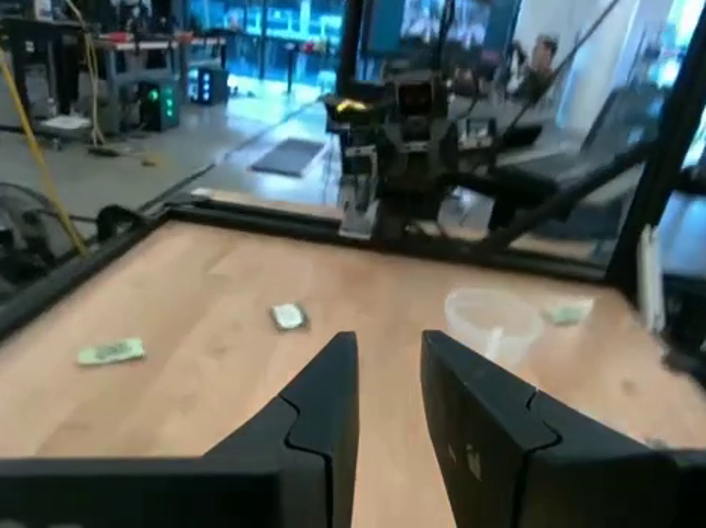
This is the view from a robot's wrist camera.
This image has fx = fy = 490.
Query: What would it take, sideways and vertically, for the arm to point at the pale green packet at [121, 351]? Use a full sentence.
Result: To point right at the pale green packet at [121, 351], I need to shift 22.5cm to the left and 19.2cm down.
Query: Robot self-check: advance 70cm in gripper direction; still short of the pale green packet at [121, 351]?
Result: No.
